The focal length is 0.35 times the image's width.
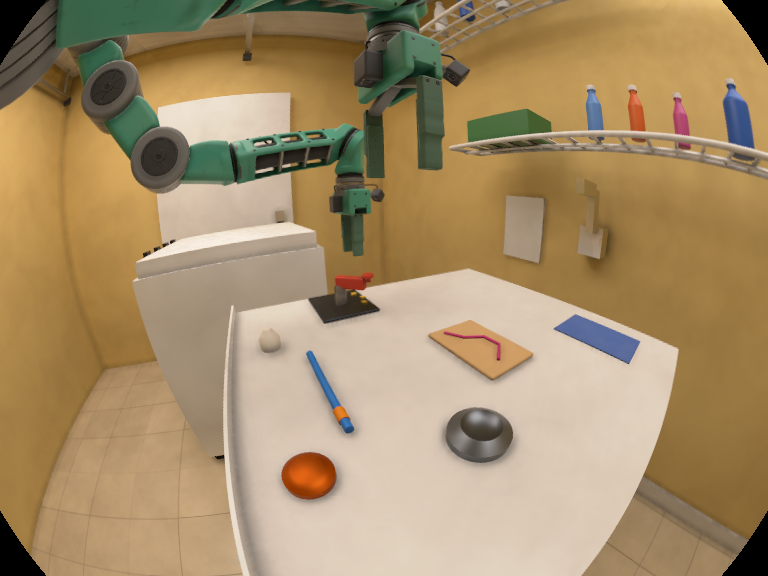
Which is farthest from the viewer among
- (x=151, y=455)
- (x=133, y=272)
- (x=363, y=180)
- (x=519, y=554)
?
(x=133, y=272)

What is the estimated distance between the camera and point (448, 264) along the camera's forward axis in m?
1.72

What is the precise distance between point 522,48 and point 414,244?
1.55m

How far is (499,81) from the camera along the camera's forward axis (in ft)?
3.28

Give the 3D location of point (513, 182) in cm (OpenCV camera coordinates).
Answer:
(63.6, -51.8, 113.8)

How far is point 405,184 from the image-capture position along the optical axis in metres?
1.98

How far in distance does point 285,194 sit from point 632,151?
2079 millimetres

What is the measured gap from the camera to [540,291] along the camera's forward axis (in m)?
1.13

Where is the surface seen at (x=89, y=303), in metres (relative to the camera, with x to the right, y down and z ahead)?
(-2.496, 0.131, 1.265)

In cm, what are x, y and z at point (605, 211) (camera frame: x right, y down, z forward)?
(86.3, -29.8, 76.1)

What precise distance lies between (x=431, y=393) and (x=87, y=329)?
2825 millimetres

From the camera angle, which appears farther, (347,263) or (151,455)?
(347,263)

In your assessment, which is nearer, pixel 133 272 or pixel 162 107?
pixel 162 107

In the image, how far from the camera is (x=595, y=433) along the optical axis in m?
0.21

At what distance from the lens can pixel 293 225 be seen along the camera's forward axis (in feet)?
4.18

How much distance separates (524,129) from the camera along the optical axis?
712 mm

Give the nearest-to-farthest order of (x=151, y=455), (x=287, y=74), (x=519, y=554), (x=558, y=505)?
(x=519, y=554) → (x=558, y=505) → (x=151, y=455) → (x=287, y=74)

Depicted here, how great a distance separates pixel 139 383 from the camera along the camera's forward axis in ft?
4.54

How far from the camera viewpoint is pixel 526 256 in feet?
3.78

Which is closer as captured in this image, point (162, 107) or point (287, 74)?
point (162, 107)

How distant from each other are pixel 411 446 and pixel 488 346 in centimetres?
23.4

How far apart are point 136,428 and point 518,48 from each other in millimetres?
3027

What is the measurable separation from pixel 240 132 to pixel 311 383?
78.80 inches
